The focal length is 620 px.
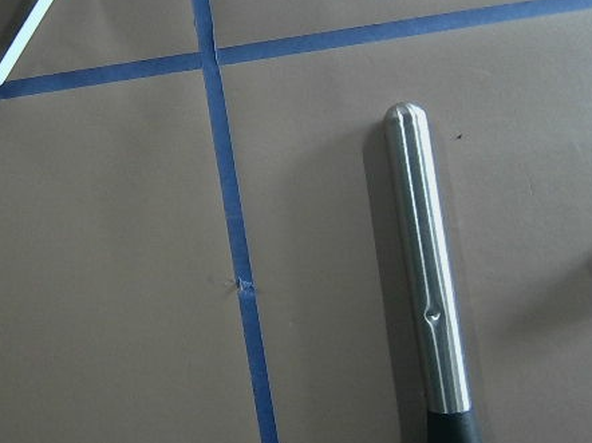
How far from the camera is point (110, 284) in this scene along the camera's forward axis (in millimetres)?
353

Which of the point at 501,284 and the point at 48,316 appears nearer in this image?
the point at 48,316

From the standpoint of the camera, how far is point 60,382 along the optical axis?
0.353m

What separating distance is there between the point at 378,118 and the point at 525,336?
15.3 cm

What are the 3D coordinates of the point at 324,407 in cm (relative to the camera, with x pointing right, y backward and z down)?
(1.6, -36.8, 10.8)

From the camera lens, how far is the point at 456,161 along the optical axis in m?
0.369

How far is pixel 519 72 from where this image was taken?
14.53 inches

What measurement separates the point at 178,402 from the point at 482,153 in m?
0.228

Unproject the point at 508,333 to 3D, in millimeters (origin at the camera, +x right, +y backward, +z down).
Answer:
(123, -376, 65)

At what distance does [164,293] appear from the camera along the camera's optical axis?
35.6cm

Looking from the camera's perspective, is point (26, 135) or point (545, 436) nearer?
point (26, 135)

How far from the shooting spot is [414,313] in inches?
14.26

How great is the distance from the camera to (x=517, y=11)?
36.8cm

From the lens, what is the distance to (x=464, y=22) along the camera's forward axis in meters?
0.365

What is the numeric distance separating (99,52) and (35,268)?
0.129 meters

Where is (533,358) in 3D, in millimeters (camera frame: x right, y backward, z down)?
(138, -378, 79)

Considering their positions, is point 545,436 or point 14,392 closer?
point 14,392

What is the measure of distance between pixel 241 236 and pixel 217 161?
46 millimetres

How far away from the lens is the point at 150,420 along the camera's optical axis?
0.359 m

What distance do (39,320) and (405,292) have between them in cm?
21.2

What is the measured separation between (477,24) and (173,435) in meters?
0.296
